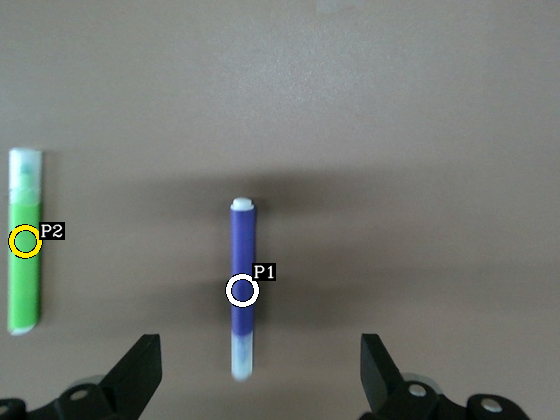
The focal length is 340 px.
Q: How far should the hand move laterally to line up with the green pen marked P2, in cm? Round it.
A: left 16
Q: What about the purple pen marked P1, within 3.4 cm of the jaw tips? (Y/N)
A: N.
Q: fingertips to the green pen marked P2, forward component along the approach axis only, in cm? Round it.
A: 7
